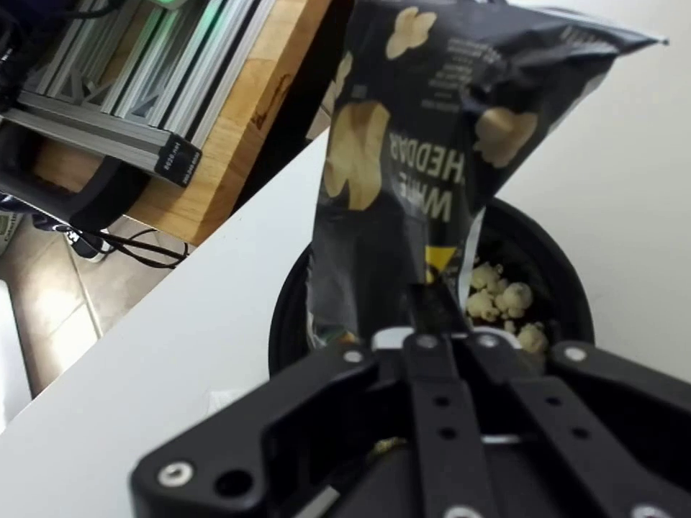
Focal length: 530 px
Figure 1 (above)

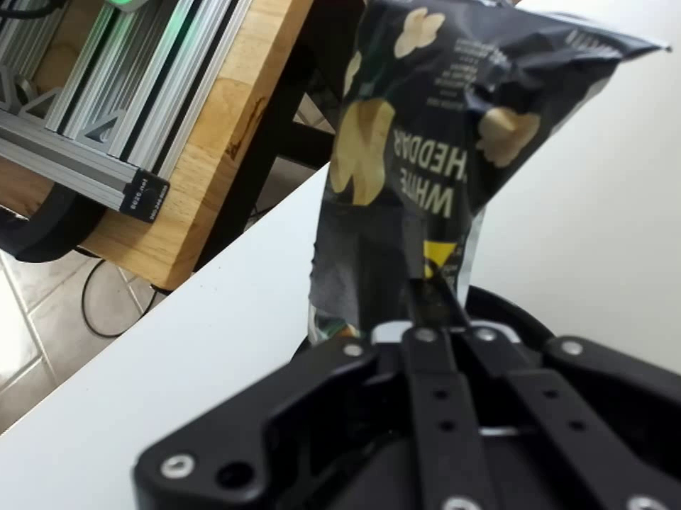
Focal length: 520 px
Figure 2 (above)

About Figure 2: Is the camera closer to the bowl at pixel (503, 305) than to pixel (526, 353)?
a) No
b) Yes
a
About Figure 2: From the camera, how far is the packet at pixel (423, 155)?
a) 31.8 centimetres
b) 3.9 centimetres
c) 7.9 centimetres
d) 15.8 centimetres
d
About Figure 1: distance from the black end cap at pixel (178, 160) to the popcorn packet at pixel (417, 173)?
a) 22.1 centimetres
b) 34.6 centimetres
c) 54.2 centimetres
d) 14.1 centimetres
b
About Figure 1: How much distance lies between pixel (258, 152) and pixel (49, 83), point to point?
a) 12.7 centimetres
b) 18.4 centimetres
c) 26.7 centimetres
c
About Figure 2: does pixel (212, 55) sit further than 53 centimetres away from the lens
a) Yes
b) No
b
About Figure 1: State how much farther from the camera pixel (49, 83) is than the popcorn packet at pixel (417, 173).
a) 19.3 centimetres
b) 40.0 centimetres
b
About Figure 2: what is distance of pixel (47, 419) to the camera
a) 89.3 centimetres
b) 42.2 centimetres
b
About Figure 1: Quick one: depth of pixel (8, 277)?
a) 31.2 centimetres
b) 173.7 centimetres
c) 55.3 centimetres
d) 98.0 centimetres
b
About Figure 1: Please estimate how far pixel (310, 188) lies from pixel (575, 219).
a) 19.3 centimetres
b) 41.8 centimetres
a
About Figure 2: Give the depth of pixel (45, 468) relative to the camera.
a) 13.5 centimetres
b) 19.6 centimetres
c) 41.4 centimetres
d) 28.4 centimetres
c
